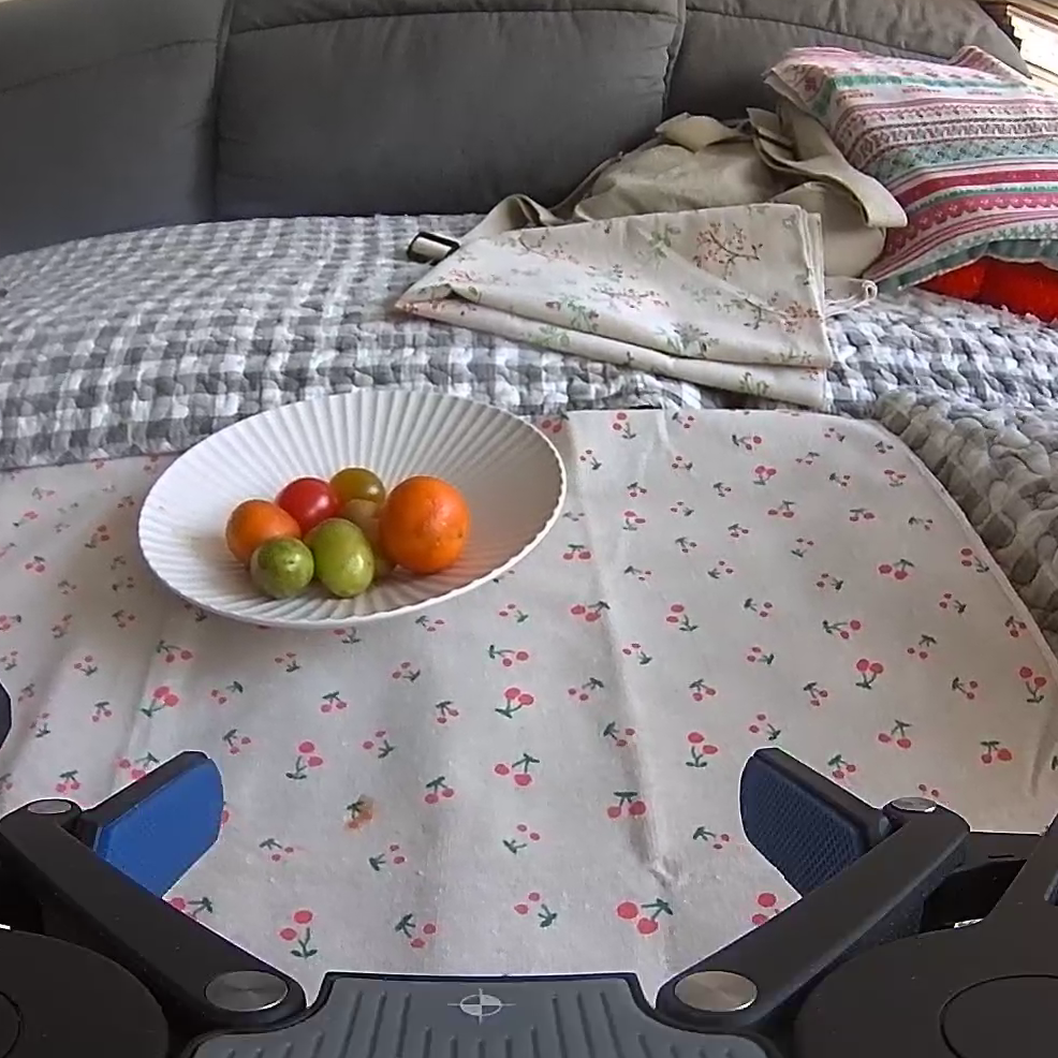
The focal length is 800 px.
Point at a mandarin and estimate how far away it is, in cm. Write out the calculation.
Position in the image: (425, 517)
Edges: (402, 567), (445, 481)
Span in the image = sqrt((445 - 402)**2 + (567 - 481)**2) = 96 px
Actual span ~ 4.3 cm
Depth = focal length * actual span / span in the image = 800 * 4.3 / 96 = 35.8 cm
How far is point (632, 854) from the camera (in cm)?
26.2
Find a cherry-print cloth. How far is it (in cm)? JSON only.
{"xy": [502, 779], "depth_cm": 29.4}
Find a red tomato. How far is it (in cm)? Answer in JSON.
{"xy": [306, 498], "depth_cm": 40.0}
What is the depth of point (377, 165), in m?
0.870
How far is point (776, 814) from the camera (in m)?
0.112
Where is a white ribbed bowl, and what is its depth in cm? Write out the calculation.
Position in the image: (490, 455)
Edges: (142, 552), (562, 464)
Span in the image = sqrt((562 - 142)**2 + (552 - 464)**2) = 429 px
Actual span ~ 21.3 cm
Depth = focal length * actual span / span in the image = 800 * 21.3 / 429 = 39.7 cm
